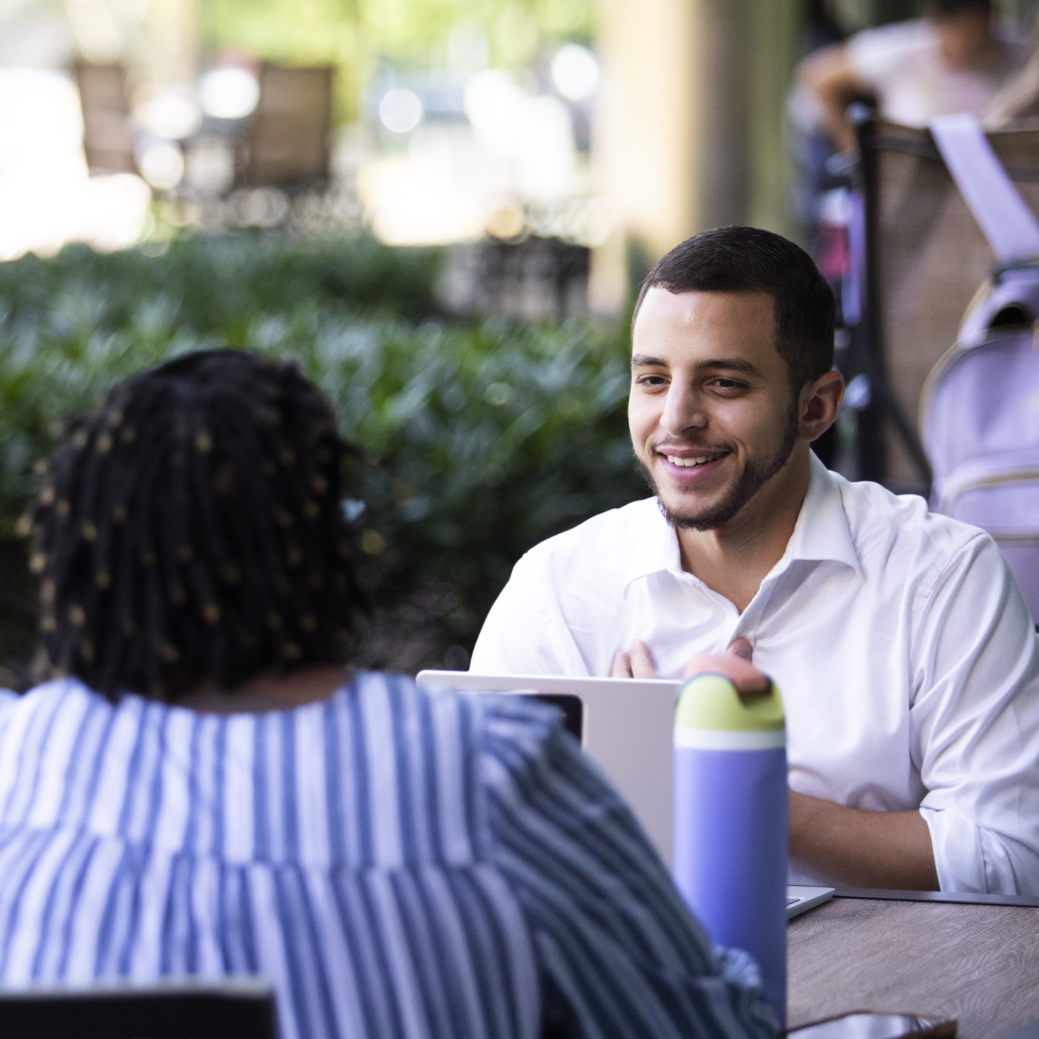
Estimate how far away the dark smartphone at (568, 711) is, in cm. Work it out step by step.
Opposite edges: (535, 694), (581, 739)
Actual span parallel to the image plane ≈ 4.0 cm
Span in pixels = sqrt((581 - 535)^2 + (739 - 694)^2) = 64 px
Focal length ≈ 5970 px
Depth = focal length * actual span / span in pixels = 5970 * 4.0 / 64 = 373.1 cm
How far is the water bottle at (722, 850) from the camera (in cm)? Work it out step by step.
Opposite edges: (770, 681), (770, 1003)
Actual span parallel to the image plane ≈ 19.2 cm
Span in pixels = 1003 - 681 = 322 px
Depth = focal length * actual span / span in pixels = 5970 * 19.2 / 322 = 356.0 cm
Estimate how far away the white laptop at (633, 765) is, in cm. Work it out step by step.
Opposite edges: (458, 671), (793, 917)
Actual span parallel to the image plane ≈ 26.0 cm
Span in pixels = sqrt((793 - 458)^2 + (917 - 671)^2) = 416 px
Depth = focal length * actual span / span in pixels = 5970 * 26.0 / 416 = 373.1 cm
